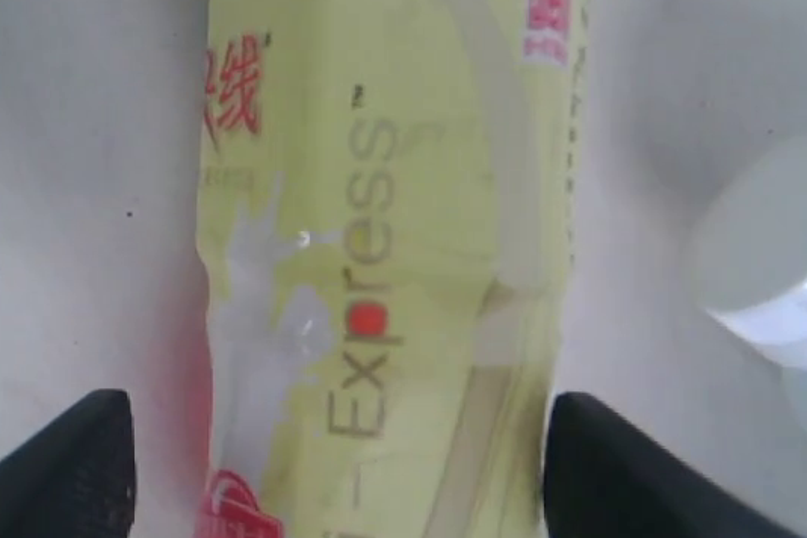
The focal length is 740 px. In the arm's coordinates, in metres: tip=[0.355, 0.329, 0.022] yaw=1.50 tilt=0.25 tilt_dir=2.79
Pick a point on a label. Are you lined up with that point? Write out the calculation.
Label: at (378, 284)
Going straight down, the gripper lands at: (334, 436)
Gap right in the image ≈ 0.004 m
Gap up in the image ≈ 0.028 m
Image right, in the arm's axes = (cos(yaw), sin(yaw)) = (cos(1.50), sin(1.50)) = (0.071, 0.997)
Image up, in the arm's axes = (-sin(yaw), cos(yaw)) = (-0.997, 0.071)
Move = gap right · image right + gap up · image up = 0.004 · (0.071, 0.997) + 0.028 · (-0.997, 0.071) = (-0.028, 0.006) m
New position = tip + move = (0.355, 0.329) + (-0.028, 0.006) = (0.327, 0.335) m
Distance to move = √((-0.028)² + 0.006²) = 0.029 m
Lined up (within 0.02 m)? 0.029 ≥ 0.02, so no
